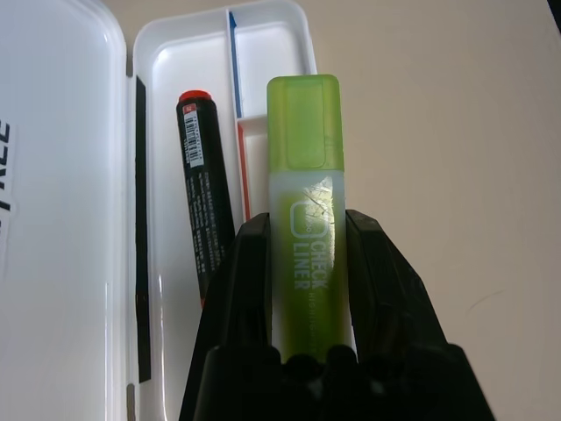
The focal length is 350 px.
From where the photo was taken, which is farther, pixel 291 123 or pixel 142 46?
pixel 142 46

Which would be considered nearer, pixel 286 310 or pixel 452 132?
pixel 286 310

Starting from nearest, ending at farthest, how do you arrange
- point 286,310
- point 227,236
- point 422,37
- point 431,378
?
point 431,378
point 286,310
point 227,236
point 422,37

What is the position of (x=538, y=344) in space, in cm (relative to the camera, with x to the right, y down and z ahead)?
(9.9, 5.1, 13.2)

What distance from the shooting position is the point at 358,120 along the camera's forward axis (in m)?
0.16

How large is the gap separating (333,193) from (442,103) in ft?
0.31

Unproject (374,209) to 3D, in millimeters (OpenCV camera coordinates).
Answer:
(41, -2, 152)

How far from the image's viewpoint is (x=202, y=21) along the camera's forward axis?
17.8 cm

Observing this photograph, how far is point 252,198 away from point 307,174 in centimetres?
5.3

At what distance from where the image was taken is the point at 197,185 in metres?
0.14

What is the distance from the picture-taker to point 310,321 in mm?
98

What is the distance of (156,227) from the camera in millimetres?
152

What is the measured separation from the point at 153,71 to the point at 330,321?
150 millimetres

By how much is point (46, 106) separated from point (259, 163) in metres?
0.09

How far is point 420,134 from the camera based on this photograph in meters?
0.16

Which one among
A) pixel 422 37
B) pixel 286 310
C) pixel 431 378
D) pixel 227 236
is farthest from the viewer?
pixel 422 37

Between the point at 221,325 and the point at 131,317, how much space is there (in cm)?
8.3

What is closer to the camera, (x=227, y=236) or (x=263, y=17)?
(x=227, y=236)

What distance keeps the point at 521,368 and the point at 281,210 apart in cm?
11.3

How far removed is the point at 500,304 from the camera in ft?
0.45

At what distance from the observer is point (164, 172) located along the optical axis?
6.25 inches

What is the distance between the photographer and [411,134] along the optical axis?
0.16 metres

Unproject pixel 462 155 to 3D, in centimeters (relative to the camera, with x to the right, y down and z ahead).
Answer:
(8.1, -2.6, 15.4)
